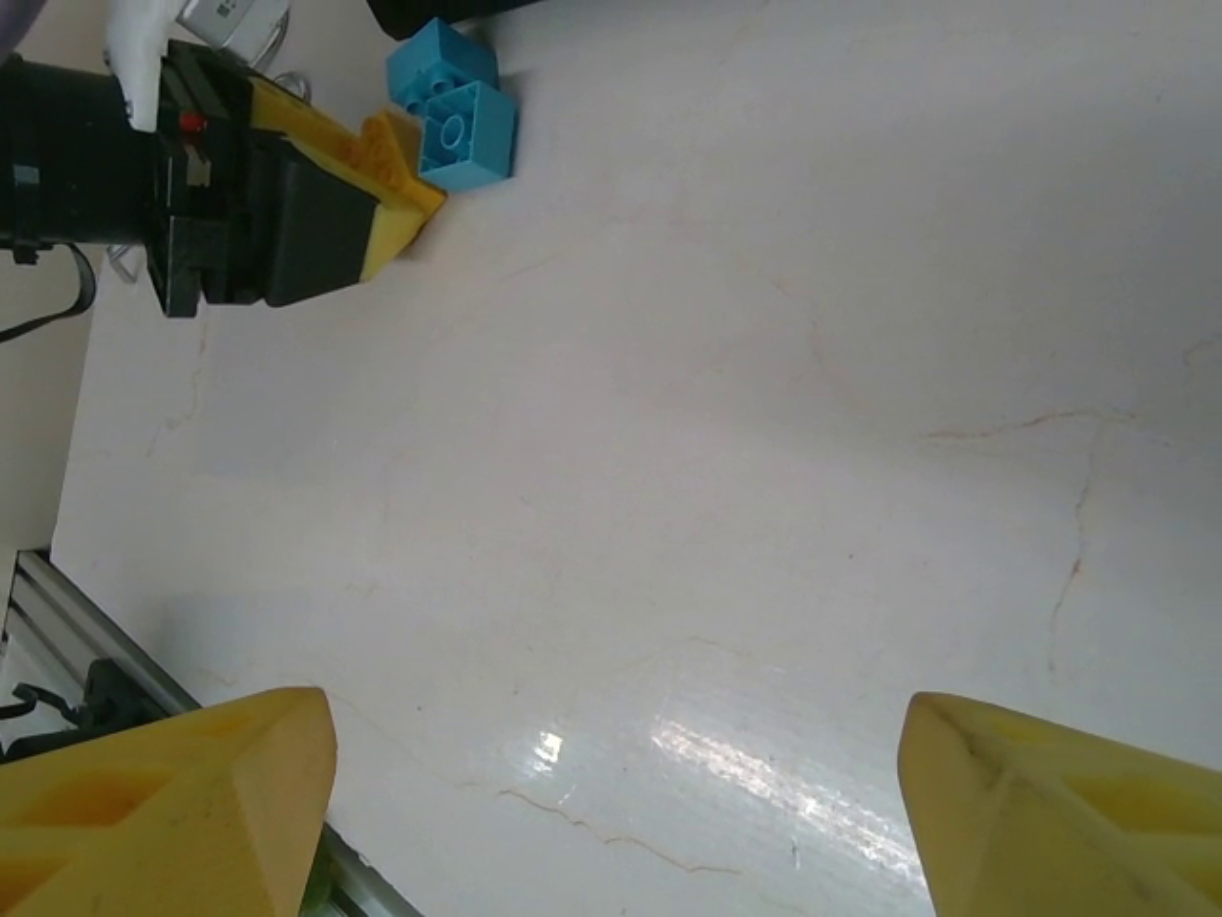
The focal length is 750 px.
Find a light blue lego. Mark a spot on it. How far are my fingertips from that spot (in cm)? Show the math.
Where the fingertips would meet: pixel (618, 727), depth ~ 9.4 cm
Light blue lego: pixel (440, 58), depth ~ 28.0 cm
Forward = object depth - fingertip depth = 28.0 - 9.4 = 18.6 cm
Right of the fingertips ~ -6.4 cm
Down from the fingertips ~ -18.4 cm
Total distance = sqrt(forward**2 + right**2 + down**2) = sqrt(18.6**2 + (-6.4)**2 + (-18.4)**2) = 26.9 cm
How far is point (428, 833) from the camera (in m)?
0.29
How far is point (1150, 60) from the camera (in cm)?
16.7
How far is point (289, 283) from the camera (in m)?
0.28
